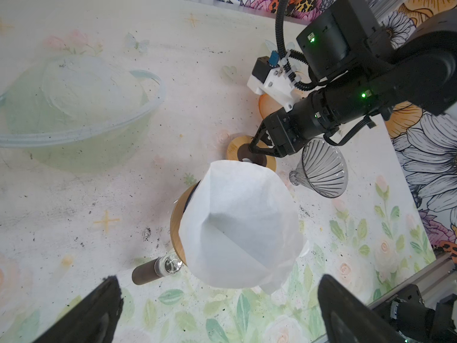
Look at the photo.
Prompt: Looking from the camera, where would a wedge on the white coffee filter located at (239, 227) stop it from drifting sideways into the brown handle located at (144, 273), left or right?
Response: left

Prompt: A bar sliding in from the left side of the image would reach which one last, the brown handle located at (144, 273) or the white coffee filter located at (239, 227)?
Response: the white coffee filter

